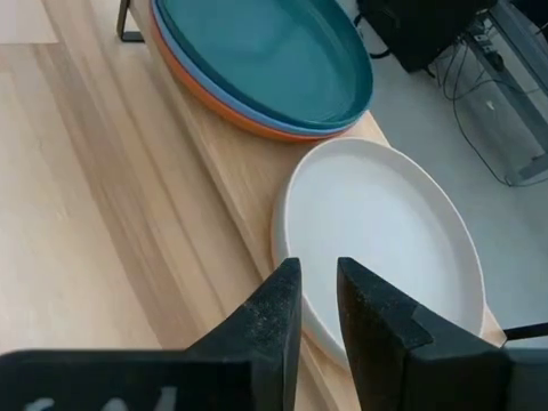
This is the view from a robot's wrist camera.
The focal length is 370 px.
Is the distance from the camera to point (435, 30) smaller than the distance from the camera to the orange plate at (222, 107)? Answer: no
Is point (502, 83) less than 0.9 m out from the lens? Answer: no
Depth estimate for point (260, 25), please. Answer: about 0.314 m
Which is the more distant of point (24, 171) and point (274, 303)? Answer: point (24, 171)
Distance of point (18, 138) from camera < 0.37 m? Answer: yes
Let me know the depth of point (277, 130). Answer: about 0.264 m
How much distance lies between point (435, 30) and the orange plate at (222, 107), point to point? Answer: about 2.135 m
